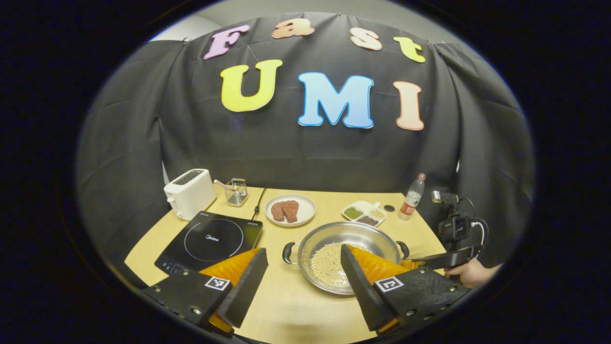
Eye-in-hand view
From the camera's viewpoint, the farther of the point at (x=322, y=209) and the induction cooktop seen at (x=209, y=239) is the point at (x=322, y=209).
